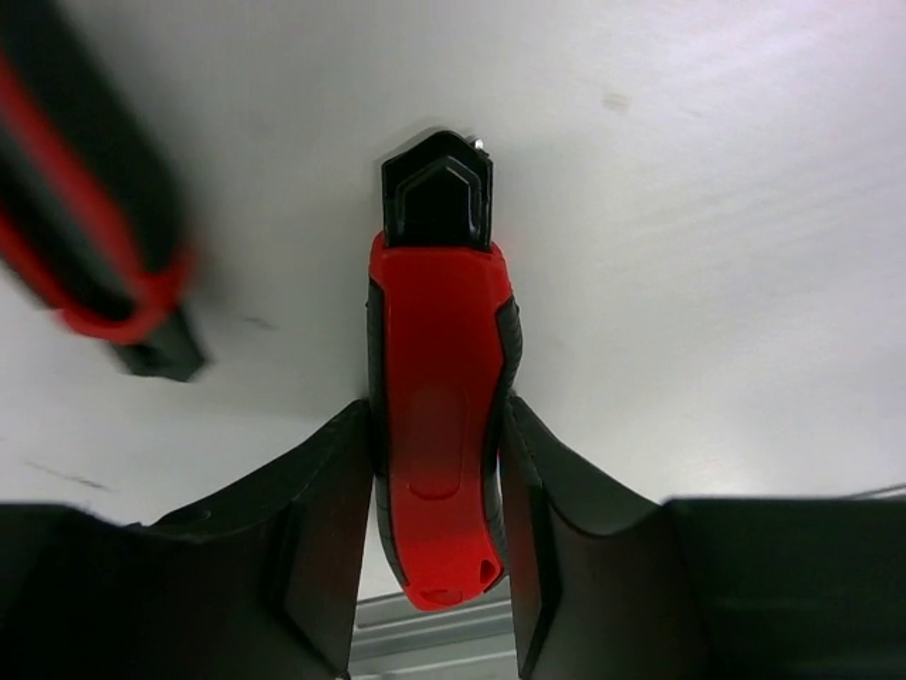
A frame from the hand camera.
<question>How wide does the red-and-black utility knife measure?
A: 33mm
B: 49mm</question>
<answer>A: 33mm</answer>
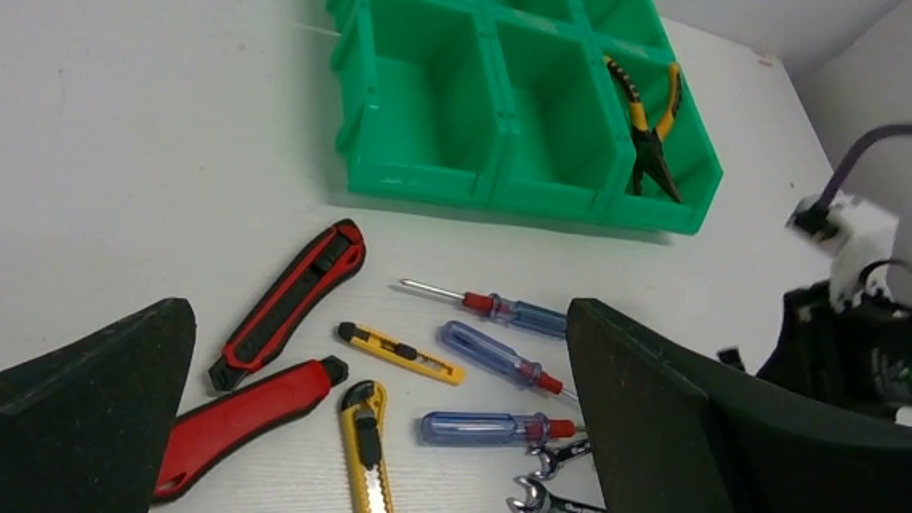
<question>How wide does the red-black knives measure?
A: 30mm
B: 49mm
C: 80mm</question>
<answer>A: 30mm</answer>
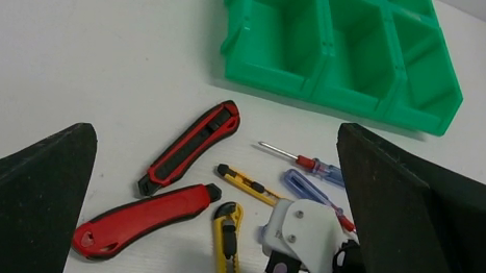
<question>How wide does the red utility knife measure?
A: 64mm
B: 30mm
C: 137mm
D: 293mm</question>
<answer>B: 30mm</answer>
